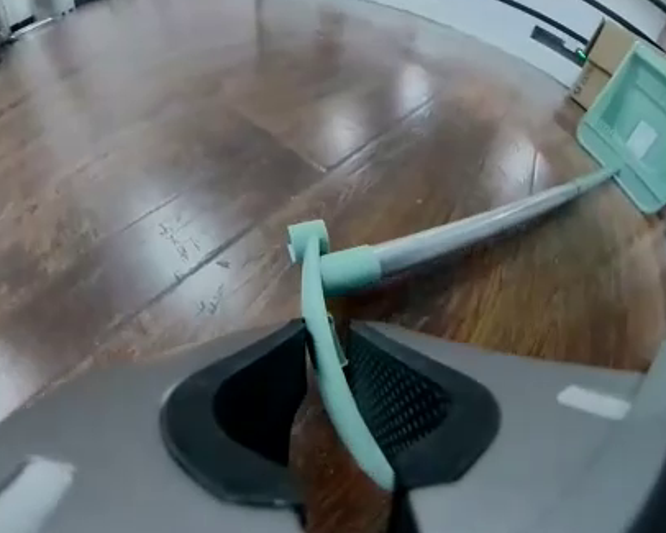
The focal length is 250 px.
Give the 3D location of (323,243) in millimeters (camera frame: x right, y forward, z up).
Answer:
(-5, 141, 13)

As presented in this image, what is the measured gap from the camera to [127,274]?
13.4 cm

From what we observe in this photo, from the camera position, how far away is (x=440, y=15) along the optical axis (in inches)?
28.72

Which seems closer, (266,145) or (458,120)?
(266,145)

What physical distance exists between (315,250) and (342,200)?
62 millimetres

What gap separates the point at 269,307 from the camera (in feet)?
0.466

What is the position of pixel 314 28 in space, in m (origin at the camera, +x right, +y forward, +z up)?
(-0.039, 0.385, 0.515)

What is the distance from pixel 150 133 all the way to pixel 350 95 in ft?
0.757

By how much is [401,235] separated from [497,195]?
4.79 inches

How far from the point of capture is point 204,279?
5.59 inches

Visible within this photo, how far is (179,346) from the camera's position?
0.410 feet

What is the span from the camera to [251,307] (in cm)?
14.0

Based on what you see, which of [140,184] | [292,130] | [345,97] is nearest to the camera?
[140,184]

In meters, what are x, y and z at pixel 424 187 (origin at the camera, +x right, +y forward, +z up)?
(0.079, 0.199, 0.065)

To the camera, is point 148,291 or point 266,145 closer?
point 148,291

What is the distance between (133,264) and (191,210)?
0.054m

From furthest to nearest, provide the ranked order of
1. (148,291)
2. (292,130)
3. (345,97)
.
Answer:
1. (345,97)
2. (292,130)
3. (148,291)

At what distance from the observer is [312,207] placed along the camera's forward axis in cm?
17.4

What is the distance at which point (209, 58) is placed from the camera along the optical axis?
0.879 ft

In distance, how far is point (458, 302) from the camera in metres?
0.159

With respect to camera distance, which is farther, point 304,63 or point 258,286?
point 304,63

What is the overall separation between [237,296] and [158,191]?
109 mm

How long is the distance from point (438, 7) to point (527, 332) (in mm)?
1393
